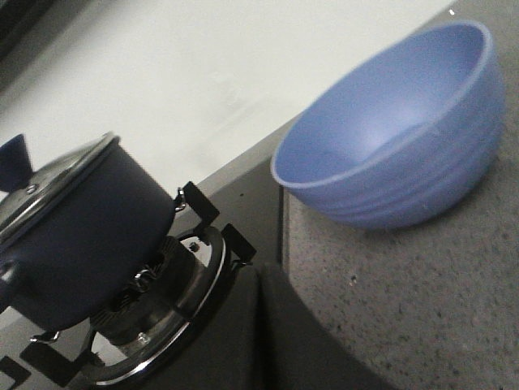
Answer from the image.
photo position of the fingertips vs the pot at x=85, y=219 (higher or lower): Lower.
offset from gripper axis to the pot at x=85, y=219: Left 13 cm, down 5 cm.
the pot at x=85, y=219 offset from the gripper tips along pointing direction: 17 cm.
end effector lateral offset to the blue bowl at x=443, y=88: Right 13 cm.
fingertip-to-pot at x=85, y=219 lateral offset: Left 13 cm.
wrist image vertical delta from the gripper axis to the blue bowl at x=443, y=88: Up 4 cm.
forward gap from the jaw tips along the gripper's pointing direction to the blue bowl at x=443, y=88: 18 cm.
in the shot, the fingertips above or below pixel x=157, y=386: Above.
